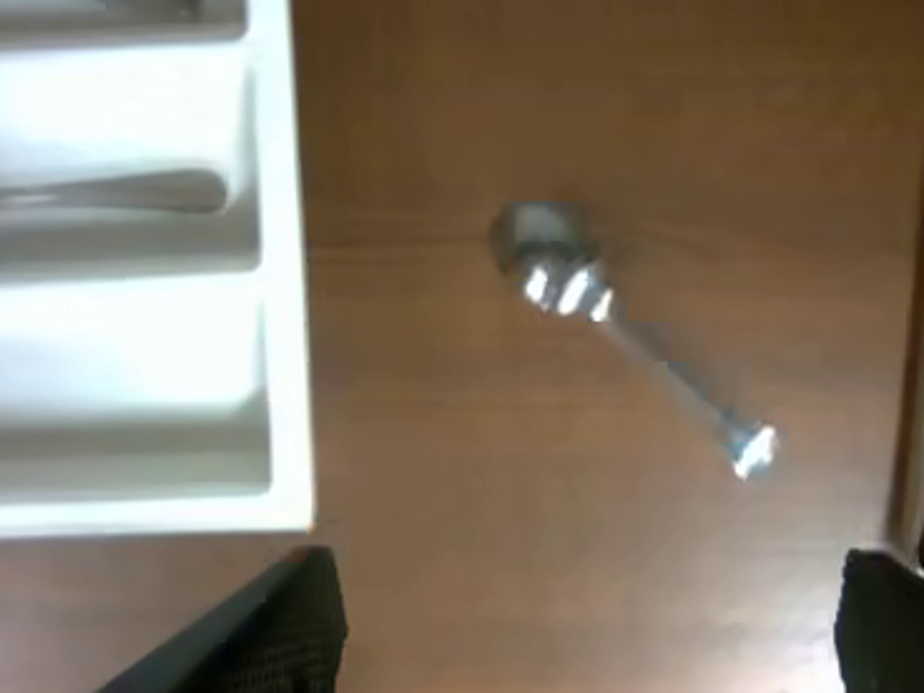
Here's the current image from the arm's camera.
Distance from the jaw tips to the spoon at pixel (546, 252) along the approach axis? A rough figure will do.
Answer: 32 cm ahead.
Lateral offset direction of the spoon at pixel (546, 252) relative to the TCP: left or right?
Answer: left
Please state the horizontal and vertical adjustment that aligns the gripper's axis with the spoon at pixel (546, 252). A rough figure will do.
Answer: It's 2 cm left and 9 cm down.
